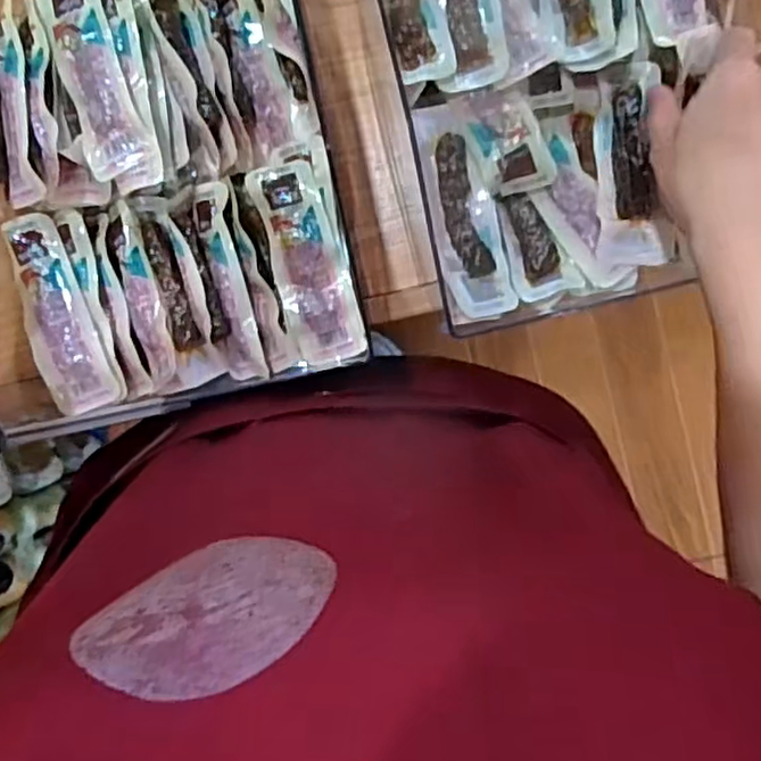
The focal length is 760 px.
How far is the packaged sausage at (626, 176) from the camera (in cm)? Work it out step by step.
Endpoints: (626, 64), (637, 267)
Real size: about 11.6 cm
Size in pixels = sqrt((637 - 626)^2 + (267 - 64)^2) = 203 px
Distance = focal length * real size / size in pixels = 760 * 11.6 / 203 = 43.4 cm
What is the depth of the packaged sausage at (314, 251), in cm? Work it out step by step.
Endpoints: (280, 165), (338, 366)
Real size: about 12.3 cm
Size in pixels = sqrt((338 - 280)^2 + (366 - 165)^2) = 209 px
Distance = focal length * real size / size in pixels = 760 * 12.3 / 209 = 44.7 cm
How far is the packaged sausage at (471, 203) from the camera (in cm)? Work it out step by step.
Endpoints: (436, 106), (489, 320)
Real size: about 12.4 cm
Size in pixels = sqrt((489 - 436)^2 + (320 - 106)^2) = 220 px
Distance = focal length * real size / size in pixels = 760 * 12.4 / 220 = 42.8 cm
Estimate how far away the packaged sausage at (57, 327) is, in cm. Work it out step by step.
Endpoints: (12, 219), (95, 411)
Real size: about 12.8 cm
Size in pixels = sqrt((95 - 12)^2 + (411 - 219)^2) = 209 px
Distance = focal length * real size / size in pixels = 760 * 12.8 / 209 = 46.5 cm
